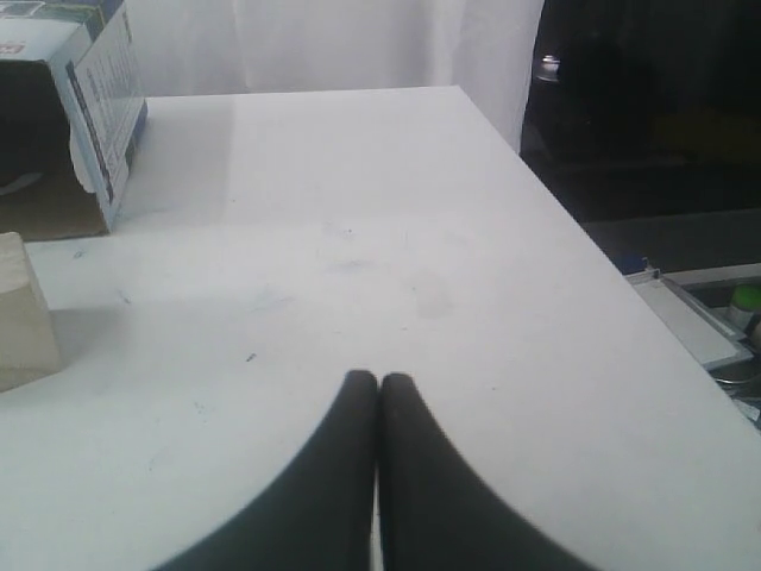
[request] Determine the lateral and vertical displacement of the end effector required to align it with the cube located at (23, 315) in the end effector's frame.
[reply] 18.3 centimetres to the left / 6.3 centimetres down.
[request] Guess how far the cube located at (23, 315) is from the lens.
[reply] Approx. 30.8 centimetres.
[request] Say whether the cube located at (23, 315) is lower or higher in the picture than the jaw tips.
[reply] Higher.
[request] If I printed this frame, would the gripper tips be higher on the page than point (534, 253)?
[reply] No.
